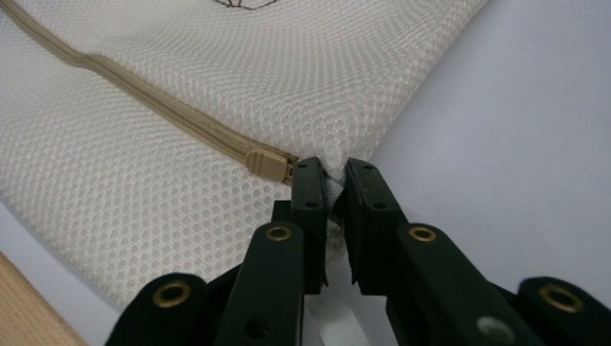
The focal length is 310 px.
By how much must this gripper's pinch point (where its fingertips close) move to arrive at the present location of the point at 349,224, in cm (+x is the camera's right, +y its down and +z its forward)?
(0.4, 0.8, -2.3)

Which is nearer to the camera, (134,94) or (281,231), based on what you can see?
(281,231)

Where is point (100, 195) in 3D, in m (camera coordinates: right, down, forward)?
(-0.083, 0.009, 0.127)

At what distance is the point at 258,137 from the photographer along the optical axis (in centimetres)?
12.2

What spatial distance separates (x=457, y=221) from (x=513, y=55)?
0.352 ft

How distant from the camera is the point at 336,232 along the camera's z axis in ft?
0.327

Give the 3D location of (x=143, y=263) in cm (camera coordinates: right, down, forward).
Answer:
(-5.4, 3.0, 10.5)

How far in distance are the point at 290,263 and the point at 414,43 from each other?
0.134 meters

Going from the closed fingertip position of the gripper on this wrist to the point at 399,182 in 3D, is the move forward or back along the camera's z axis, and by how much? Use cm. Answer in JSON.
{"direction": "forward", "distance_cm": 2.4}

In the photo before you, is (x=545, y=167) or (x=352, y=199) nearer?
(x=352, y=199)

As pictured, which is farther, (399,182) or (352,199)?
(399,182)

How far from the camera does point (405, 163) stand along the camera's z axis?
14.0cm

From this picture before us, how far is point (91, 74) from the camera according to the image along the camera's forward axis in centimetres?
17.7

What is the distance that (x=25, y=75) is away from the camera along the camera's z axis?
0.183 m

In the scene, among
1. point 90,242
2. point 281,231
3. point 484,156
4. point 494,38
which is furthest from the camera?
point 494,38

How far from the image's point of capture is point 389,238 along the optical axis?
72 millimetres

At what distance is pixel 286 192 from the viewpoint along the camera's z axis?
10.8 cm

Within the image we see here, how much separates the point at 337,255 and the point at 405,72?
85 mm

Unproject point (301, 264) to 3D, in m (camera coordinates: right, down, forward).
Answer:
(-0.001, 0.018, 0.060)

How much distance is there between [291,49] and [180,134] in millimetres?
77

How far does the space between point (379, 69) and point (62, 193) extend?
0.146m

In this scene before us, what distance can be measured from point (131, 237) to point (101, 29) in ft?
0.521

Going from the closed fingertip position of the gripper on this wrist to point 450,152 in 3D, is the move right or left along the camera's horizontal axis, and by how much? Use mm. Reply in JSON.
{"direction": "right", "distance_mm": 57}

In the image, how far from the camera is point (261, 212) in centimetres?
10.7

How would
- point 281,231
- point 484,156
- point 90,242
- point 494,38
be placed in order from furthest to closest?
point 494,38, point 484,156, point 90,242, point 281,231

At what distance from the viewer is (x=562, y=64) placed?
164 mm

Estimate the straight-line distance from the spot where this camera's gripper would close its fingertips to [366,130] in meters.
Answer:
0.026
